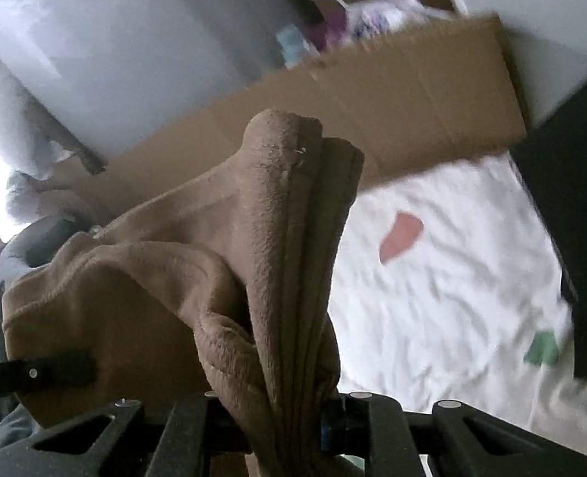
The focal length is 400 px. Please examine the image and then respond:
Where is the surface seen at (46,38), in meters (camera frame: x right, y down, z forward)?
(-0.433, -0.367, 0.572)

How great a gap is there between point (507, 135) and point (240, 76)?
0.396 meters

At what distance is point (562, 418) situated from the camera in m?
0.259

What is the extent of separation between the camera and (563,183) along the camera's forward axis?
0.307 metres

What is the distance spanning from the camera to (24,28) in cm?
55.5

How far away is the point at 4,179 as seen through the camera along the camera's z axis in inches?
29.80

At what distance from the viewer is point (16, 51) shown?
0.599m

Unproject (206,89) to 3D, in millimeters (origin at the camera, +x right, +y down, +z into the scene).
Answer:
(-138, -240, 623)

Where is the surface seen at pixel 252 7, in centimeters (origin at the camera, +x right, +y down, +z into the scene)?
(-6.6, -39.0, 61.3)

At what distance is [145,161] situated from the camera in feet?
2.336

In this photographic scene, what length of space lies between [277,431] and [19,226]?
39.72 inches

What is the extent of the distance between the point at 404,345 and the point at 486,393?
0.107 metres

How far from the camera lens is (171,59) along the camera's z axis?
1.930 ft

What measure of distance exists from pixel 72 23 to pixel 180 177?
0.348 m

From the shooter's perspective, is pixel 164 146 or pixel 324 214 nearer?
pixel 324 214

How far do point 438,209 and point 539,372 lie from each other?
246 mm

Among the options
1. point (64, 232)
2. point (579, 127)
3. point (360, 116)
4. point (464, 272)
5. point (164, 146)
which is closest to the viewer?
point (579, 127)

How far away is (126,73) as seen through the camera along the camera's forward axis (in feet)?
2.025

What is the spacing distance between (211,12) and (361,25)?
22.8cm

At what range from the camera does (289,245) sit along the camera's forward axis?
3.66 inches

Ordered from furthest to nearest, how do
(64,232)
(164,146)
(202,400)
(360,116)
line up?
1. (64,232)
2. (164,146)
3. (360,116)
4. (202,400)

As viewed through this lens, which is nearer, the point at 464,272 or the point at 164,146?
the point at 464,272
